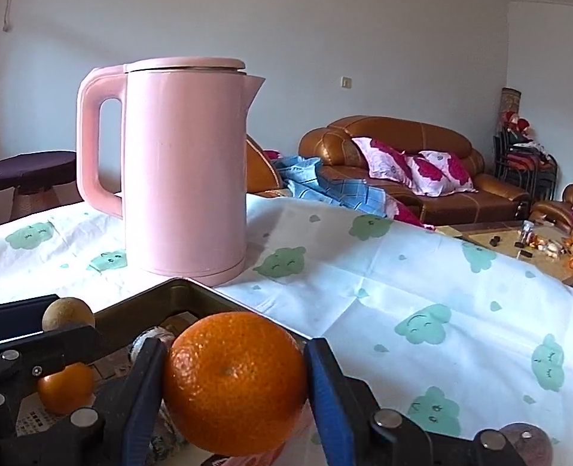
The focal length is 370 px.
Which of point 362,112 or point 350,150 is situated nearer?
point 350,150

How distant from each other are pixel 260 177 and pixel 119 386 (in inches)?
49.64

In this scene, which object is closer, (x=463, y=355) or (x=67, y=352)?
(x=67, y=352)

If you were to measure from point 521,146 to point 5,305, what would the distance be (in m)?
4.32

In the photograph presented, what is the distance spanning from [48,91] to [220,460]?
2425 mm

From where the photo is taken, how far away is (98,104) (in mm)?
338

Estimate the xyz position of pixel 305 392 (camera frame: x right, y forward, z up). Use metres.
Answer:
(0.007, 0.104, -0.048)

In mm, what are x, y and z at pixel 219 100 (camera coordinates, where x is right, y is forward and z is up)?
(-58, 320, 123)

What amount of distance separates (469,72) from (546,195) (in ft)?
5.12

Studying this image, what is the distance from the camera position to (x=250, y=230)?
470 mm

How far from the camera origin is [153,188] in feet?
1.10

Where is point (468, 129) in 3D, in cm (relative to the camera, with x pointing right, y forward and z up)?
(205.0, 363.4, 115.2)

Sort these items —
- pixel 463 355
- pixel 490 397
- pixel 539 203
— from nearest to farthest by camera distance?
pixel 490 397 → pixel 463 355 → pixel 539 203

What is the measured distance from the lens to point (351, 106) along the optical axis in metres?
2.91

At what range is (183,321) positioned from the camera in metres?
0.30

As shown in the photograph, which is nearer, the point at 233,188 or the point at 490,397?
the point at 490,397

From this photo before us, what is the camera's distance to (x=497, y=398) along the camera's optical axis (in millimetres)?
250

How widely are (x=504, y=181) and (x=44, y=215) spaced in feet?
13.58

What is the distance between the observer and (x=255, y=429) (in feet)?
0.30

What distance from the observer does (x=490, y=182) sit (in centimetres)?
310.8

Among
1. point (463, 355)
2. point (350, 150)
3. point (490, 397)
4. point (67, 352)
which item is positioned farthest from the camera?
point (350, 150)

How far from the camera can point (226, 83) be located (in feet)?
1.04

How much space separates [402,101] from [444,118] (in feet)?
2.09
